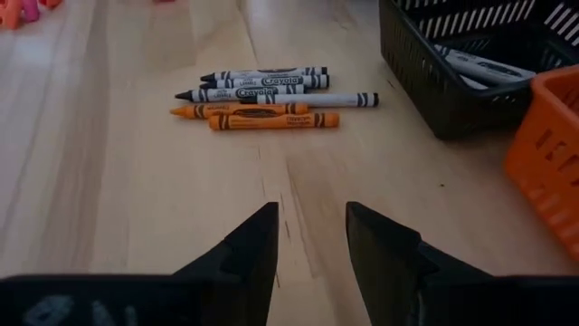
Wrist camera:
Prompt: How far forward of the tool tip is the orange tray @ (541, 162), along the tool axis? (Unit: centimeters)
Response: 2.8 centimeters forward.

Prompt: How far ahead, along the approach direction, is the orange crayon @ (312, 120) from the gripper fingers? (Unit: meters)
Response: That'd be 0.085 meters.

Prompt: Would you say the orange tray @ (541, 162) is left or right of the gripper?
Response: The answer is right.

